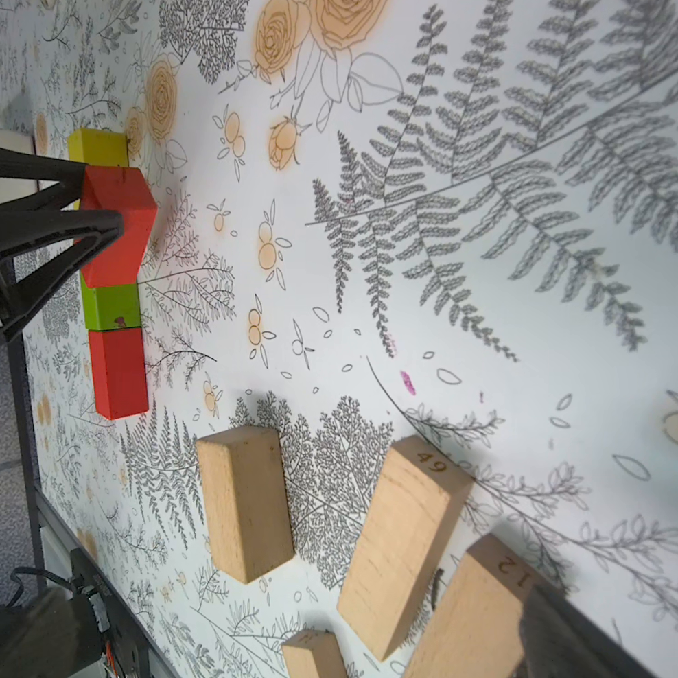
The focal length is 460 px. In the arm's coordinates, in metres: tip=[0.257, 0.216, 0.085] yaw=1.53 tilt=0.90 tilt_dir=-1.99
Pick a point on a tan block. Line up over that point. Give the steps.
Tan block: at (423, 486)
Where the gripper would land: (468, 502)
Gap right in the picture: about -0.012 m
Gap up in the picture: about 0.003 m
Picture right, in the arm's axes = (cos(yaw), sin(yaw)) = (cos(1.53), sin(1.53)) = (0.041, 0.999)
Picture up, in the arm's axes = (-sin(yaw), cos(yaw)) = (-0.999, 0.041)
Move = gap right * picture right + gap up * picture up = -0.012 * (0.041, 0.999) + 0.003 * (-0.999, 0.041) = (-0.003, -0.012) m
Target = tip + move = (0.257, 0.216) + (-0.003, -0.012) = (0.254, 0.204) m
Distance to move = sqrt((-0.003)^2 + (-0.012)^2) = 0.012 m
Lined up to begin with (within 0.02 m)? 0.012 < 0.02, so yes
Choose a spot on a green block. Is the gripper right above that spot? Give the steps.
Green block: at (112, 311)
Where the gripper would land: (468, 502)
Gap right in the picture: about -0.254 m
Gap up in the picture: about 0.034 m
Picture right, in the arm's axes = (cos(yaw), sin(yaw)) = (cos(1.53), sin(1.53)) = (0.041, 0.999)
Picture up, in the arm's axes = (-sin(yaw), cos(yaw)) = (-0.999, 0.041)
Move = gap right * picture right + gap up * picture up = -0.254 * (0.041, 0.999) + 0.034 * (-0.999, 0.041) = (-0.044, -0.252) m
Target = tip + move = (0.257, 0.216) + (-0.044, -0.252) = (0.213, -0.036) m
Distance to move = sqrt((-0.044)^2 + (-0.252)^2) = 0.256 m
Lined up (within 0.02 m)? 0.256 >= 0.02, so no
